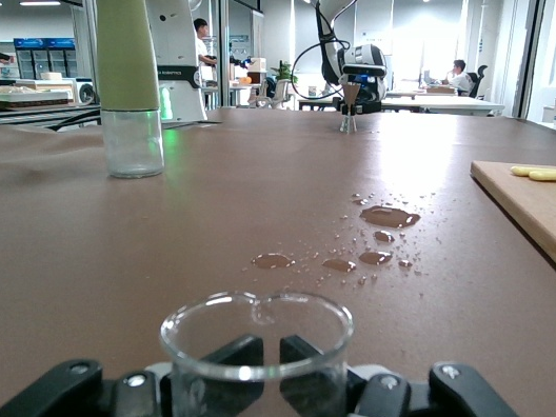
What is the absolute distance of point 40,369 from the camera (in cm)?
18.3

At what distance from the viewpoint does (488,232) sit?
34.1 cm

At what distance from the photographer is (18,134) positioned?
833mm

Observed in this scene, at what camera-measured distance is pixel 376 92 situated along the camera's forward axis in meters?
0.99

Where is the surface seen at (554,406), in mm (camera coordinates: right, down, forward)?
(109, 79, 156)

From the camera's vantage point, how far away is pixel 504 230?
1.126 ft

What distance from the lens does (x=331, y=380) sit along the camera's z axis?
10.9 cm

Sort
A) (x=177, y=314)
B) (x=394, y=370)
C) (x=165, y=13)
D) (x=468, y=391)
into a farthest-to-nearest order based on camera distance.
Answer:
(x=165, y=13) → (x=177, y=314) → (x=394, y=370) → (x=468, y=391)

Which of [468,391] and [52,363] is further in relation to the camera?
[52,363]

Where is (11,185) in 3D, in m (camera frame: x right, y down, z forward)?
(-0.302, -0.026, 0.479)

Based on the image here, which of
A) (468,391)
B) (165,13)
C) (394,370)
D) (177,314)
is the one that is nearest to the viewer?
(468,391)

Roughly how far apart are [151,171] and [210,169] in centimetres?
8.1

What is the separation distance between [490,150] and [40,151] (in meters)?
0.80

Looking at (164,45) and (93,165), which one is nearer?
(93,165)

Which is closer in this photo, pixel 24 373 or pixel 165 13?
pixel 24 373

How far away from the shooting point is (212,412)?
10.0 centimetres

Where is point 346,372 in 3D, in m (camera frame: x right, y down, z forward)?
(0.021, 0.050, 0.125)

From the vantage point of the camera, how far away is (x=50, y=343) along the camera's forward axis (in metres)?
0.20

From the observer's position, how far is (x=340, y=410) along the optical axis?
0.315 ft

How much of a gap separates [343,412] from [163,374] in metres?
0.06

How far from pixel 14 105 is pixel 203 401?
193.2 cm

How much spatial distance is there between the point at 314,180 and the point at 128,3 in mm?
302

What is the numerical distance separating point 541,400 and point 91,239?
12.03 inches
